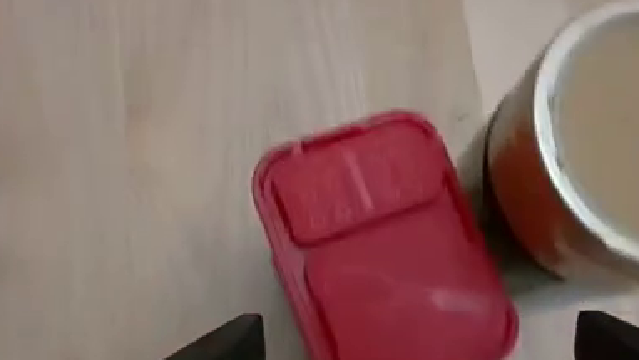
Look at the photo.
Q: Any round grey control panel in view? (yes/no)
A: No
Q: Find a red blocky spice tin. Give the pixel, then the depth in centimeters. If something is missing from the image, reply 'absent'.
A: (382,255), 12.2 centimeters
